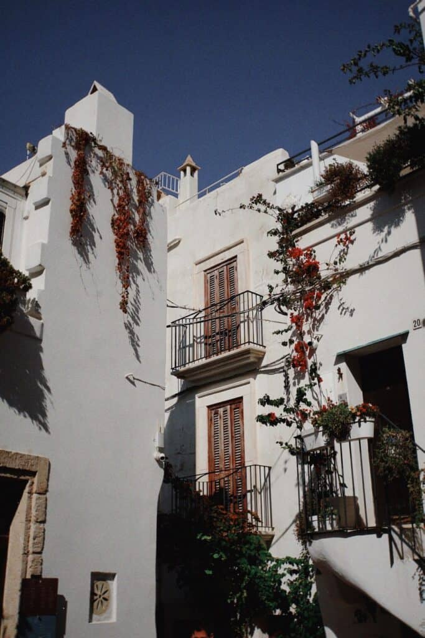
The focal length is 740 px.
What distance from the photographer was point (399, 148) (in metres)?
11.3

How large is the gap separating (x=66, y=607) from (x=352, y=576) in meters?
3.44

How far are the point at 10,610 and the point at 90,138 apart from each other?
20.8 feet

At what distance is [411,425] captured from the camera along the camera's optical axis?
11.9 metres

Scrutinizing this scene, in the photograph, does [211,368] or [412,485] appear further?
[211,368]

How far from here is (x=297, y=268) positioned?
503 inches

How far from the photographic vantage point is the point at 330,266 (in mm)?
12336

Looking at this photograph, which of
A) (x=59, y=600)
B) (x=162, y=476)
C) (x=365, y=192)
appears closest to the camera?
(x=59, y=600)

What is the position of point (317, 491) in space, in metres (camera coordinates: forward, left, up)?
(10.28, -1.46, -2.40)

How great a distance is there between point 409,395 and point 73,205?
5358 mm

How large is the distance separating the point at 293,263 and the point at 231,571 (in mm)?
5255

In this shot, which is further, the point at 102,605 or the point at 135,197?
the point at 135,197

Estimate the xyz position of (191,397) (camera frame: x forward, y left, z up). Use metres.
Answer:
(14.53, 0.40, -1.53)

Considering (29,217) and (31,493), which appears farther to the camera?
(29,217)

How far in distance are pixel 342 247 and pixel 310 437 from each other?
355 centimetres

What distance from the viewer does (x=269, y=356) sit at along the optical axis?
13.2m

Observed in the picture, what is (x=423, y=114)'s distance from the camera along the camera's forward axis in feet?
36.9

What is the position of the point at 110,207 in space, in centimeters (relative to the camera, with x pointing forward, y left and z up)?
(1071, 148, 161)

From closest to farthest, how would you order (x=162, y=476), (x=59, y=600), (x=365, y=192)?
1. (x=59, y=600)
2. (x=162, y=476)
3. (x=365, y=192)

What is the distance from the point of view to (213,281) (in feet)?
49.3

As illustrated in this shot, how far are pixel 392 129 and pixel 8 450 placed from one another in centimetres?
756

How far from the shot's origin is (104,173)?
10758 mm

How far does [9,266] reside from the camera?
862 cm
